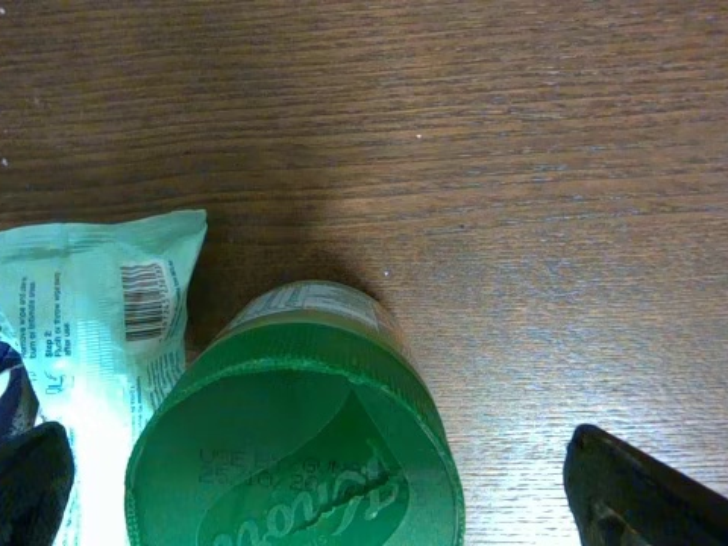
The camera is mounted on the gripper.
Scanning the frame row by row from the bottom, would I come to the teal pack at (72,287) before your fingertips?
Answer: No.
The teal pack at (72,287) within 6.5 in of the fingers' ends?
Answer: Yes.
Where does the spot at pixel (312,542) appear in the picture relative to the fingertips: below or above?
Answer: Below.
